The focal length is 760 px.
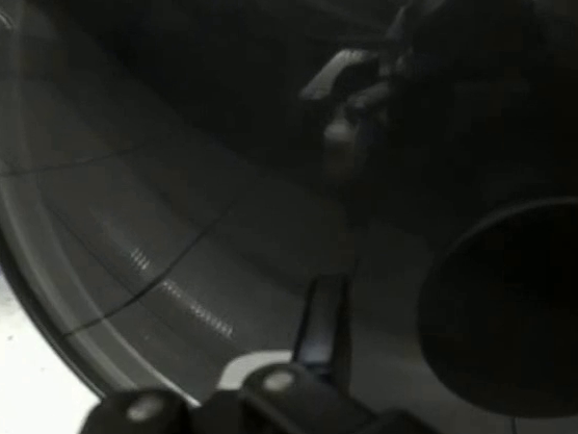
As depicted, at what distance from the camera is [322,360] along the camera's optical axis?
0.122 metres

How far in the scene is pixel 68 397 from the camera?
33.8 cm

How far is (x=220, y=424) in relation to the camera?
11.2cm

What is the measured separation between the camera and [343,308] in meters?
0.143

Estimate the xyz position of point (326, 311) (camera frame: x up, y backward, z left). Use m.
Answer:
(-0.017, -0.139, -0.007)

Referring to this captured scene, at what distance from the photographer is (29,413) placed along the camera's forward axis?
34.5 cm

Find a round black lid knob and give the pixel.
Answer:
(555, 308)

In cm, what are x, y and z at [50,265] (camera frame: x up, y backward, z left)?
(-1.4, -22.7, 6.6)

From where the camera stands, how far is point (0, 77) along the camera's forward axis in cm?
20.2

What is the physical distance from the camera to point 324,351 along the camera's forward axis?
0.125 m

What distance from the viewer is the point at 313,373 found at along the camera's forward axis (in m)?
0.118
